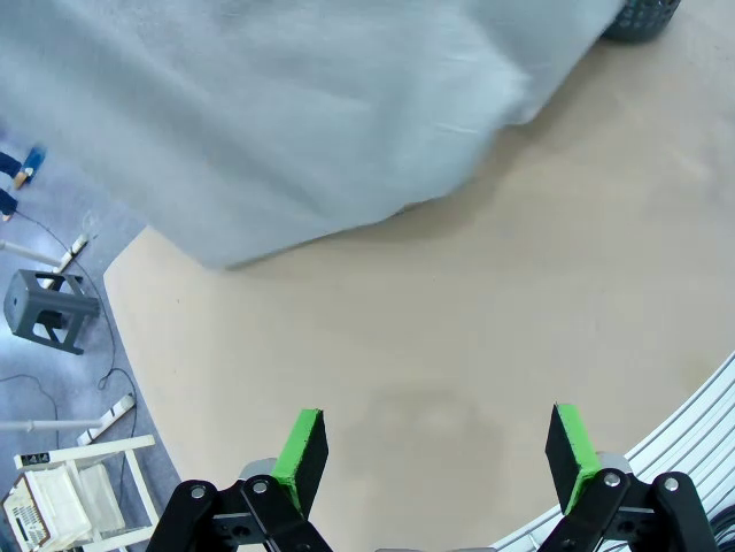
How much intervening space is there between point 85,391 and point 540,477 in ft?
6.920

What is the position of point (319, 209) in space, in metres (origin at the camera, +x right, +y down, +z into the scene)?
(-0.047, -0.073, 0.413)

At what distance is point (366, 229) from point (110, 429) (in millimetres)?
1806

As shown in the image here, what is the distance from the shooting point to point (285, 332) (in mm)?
470

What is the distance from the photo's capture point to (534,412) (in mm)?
377

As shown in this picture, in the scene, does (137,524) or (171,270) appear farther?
(137,524)

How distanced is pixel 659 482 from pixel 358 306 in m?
0.381

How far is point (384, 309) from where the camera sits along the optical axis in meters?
0.442

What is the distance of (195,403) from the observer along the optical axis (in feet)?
1.606

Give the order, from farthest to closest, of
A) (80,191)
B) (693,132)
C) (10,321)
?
(80,191), (10,321), (693,132)

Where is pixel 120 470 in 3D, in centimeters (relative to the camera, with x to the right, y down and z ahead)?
(-111.6, 85.3, 151.3)

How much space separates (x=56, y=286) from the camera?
68.11 inches

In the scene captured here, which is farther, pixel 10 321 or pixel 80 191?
pixel 80 191

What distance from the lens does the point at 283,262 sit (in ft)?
1.600

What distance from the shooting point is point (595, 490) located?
84mm

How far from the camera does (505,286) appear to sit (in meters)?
0.409

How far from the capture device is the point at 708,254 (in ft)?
1.134

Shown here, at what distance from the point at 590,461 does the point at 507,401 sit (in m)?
0.311

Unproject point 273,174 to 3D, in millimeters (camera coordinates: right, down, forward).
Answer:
(-85, -99, 366)

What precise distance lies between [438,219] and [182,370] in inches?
14.80

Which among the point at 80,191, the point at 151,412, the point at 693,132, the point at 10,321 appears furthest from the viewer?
the point at 80,191

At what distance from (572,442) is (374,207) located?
32.5 centimetres

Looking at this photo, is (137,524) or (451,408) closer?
(451,408)
